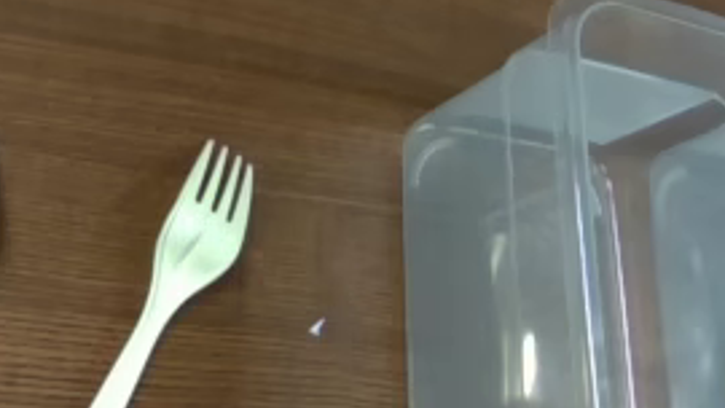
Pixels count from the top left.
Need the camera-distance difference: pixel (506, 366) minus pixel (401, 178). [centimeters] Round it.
Approximately -7 centimetres
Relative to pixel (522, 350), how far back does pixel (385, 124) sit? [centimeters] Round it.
Approximately 8 centimetres
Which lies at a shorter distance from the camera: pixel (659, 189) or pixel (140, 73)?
Pixel (140, 73)
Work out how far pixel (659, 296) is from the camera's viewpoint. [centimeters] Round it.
Approximately 41 centimetres
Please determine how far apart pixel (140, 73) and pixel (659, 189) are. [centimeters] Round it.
Approximately 25 centimetres
